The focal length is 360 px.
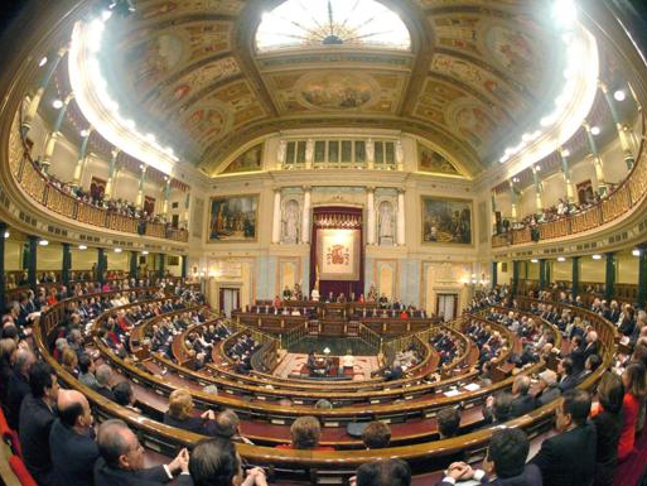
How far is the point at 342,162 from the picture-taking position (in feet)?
74.8

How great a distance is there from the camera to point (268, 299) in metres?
21.7

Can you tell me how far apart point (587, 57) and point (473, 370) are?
32.9ft

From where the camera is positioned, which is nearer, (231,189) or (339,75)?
(339,75)

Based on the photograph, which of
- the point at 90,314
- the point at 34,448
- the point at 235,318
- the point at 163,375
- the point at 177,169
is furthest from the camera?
the point at 177,169

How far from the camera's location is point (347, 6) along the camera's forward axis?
1540cm

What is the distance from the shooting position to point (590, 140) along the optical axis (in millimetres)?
12735

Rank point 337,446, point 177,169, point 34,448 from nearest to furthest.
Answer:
1. point 34,448
2. point 337,446
3. point 177,169

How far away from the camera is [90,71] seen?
40.7 ft

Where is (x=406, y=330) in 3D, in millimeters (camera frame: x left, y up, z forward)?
(-3778, -3960, 16487)

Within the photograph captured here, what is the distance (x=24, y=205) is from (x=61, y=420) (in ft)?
30.4

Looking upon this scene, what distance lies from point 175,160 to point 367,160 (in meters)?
11.3

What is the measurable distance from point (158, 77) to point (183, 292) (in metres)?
10.3

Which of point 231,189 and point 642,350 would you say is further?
point 231,189

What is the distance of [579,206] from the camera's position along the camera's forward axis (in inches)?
518

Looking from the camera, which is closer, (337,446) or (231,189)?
(337,446)

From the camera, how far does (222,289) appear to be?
22833mm

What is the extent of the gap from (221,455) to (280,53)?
18.5 m

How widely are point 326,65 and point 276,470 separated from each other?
18.5 meters

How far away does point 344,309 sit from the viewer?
17994mm

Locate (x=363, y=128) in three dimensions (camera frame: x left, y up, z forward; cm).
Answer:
(-252, 718, 2267)

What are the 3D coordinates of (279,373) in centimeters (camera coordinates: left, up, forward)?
(147, -433, 1203)

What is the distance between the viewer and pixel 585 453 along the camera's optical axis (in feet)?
6.73
